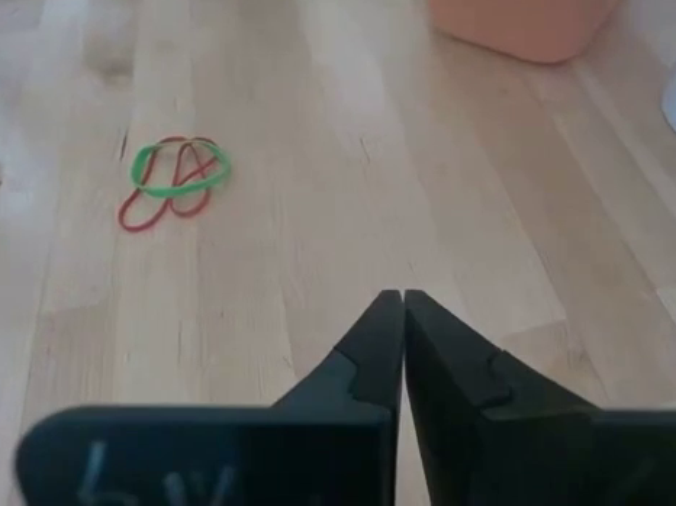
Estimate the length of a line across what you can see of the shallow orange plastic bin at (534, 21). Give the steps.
Actual size ≈ 11.3 cm
Edge pixels: (434, 23), (604, 23)
Apparent size = 604 − 434 = 170 px
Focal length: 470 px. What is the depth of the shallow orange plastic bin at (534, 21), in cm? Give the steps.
Distance from the camera = focal length × actual size ÷ apparent size = 470 × 11.3 ÷ 170 = 31.2 cm
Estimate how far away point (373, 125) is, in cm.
32.0
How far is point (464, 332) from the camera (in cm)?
8.4
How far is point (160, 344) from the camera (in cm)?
25.0
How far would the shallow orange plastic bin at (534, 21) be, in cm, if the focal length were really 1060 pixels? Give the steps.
Distance from the camera = focal length × actual size ÷ apparent size = 1060 × 11.3 ÷ 170 = 70.5 cm
